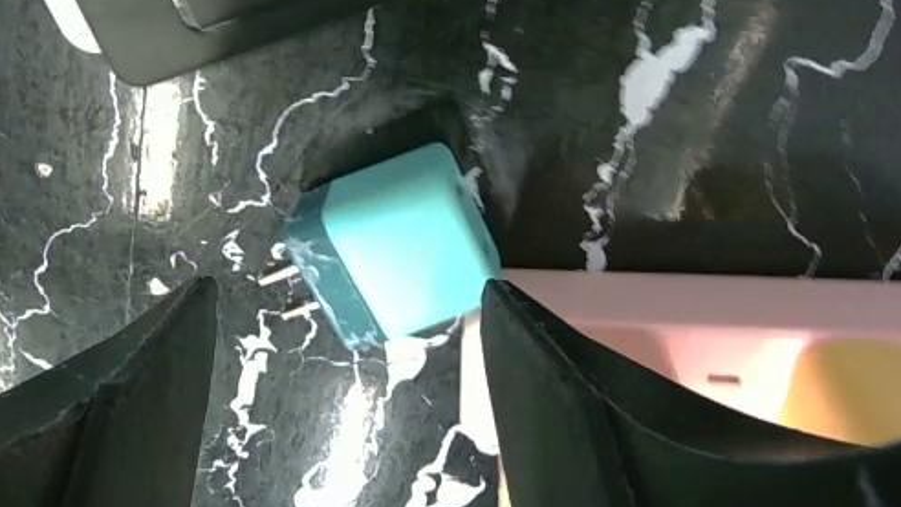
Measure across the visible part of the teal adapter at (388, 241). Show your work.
Actual size ≈ 4.3 cm
Opposite edges: (360, 171), (423, 327)
Apparent size = √((423 − 360)² + (327 − 171)²) = 168 px
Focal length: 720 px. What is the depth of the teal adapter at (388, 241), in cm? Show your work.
Distance from the camera = focal length × actual size ÷ apparent size = 720 × 4.3 ÷ 168 = 18.4 cm
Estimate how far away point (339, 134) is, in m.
0.192
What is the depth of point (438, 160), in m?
0.175
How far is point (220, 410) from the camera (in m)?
0.245
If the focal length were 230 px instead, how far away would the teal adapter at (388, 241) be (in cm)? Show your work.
Distance from the camera = focal length × actual size ÷ apparent size = 230 × 4.3 ÷ 168 = 5.9 cm
